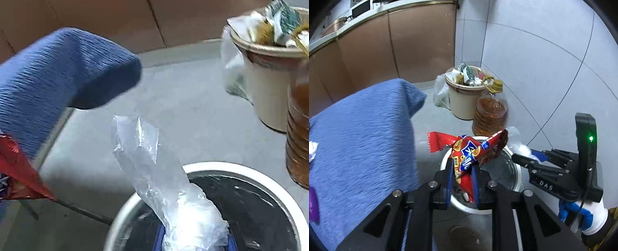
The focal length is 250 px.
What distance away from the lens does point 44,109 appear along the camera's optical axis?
0.865ft

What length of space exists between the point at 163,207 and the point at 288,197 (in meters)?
0.197

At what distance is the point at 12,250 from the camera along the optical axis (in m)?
0.698

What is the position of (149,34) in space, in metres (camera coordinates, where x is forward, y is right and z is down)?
(0.993, -0.029, -0.389)

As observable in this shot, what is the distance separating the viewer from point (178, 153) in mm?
707

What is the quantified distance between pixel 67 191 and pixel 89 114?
1.258ft

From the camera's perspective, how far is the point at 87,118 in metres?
1.042

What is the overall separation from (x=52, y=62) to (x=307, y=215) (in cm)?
55.7

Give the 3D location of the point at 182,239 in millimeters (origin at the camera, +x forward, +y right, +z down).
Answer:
(95, 11, 48)

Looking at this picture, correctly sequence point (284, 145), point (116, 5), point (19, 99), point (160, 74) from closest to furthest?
point (19, 99) → point (284, 145) → point (116, 5) → point (160, 74)

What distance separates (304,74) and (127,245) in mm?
434

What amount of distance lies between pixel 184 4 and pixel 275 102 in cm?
54.3

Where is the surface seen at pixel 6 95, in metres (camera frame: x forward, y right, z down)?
(0.228, -0.160, -0.038)

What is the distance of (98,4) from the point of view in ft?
3.077

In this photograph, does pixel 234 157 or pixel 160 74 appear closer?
pixel 234 157

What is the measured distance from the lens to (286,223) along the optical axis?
0.777 feet

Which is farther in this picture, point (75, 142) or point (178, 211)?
point (75, 142)

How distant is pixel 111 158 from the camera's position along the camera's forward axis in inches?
31.80

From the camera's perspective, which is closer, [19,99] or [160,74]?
[19,99]

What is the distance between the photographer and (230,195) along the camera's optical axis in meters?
0.313

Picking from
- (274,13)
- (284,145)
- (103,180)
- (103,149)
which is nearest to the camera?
(274,13)

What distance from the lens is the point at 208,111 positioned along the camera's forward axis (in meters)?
0.786

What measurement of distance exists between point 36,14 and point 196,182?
102.7 centimetres
